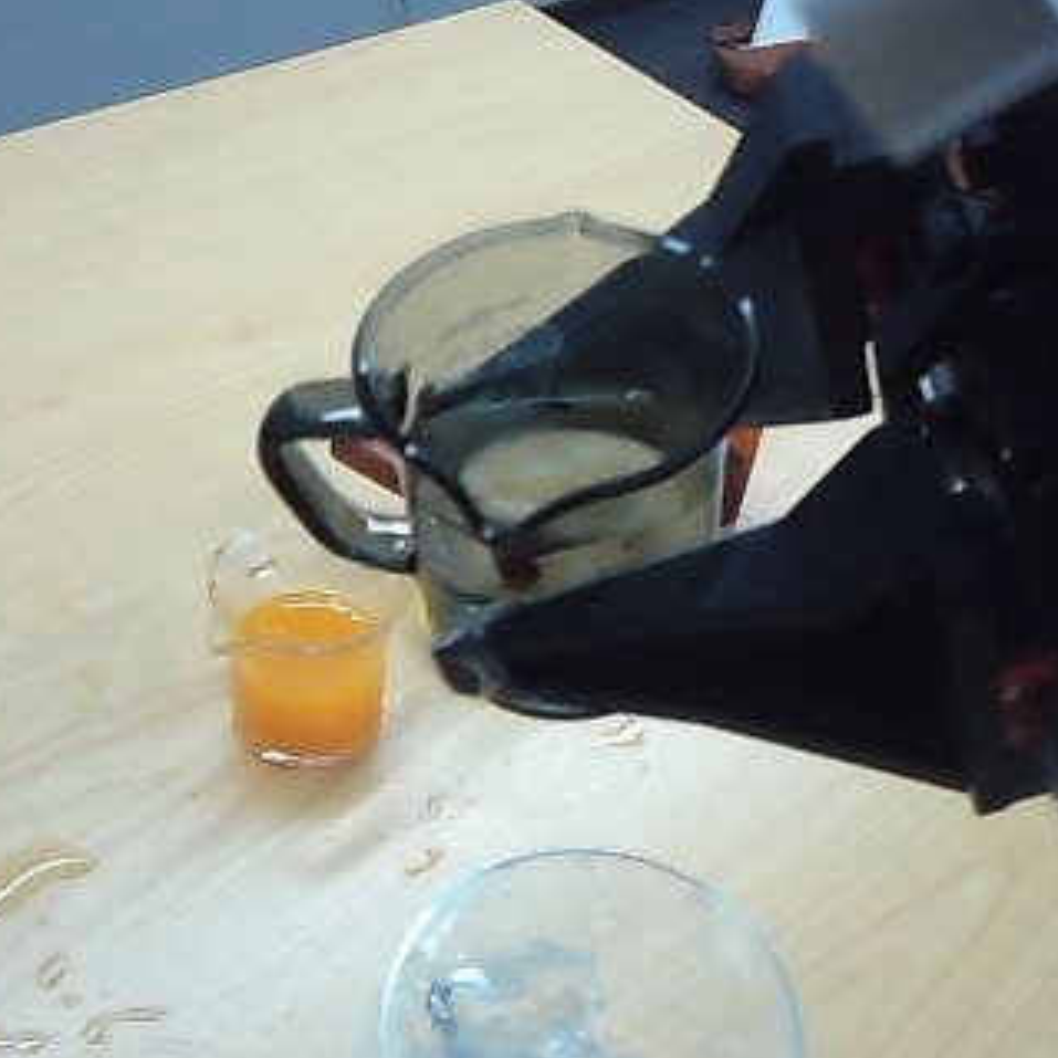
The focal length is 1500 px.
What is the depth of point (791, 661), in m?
0.217
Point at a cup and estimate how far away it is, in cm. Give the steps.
Position in the image: (558, 366)
Edges: (283, 495), (752, 329)
Apparent span = sqrt((752 - 283)^2 + (495 - 329)^2) = 498 px
Actual span ≈ 7.9 cm
Depth = focal length * actual span / apparent span = 1500 * 7.9 / 498 = 23.8 cm
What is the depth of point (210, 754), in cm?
49.8
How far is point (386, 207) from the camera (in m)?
0.748
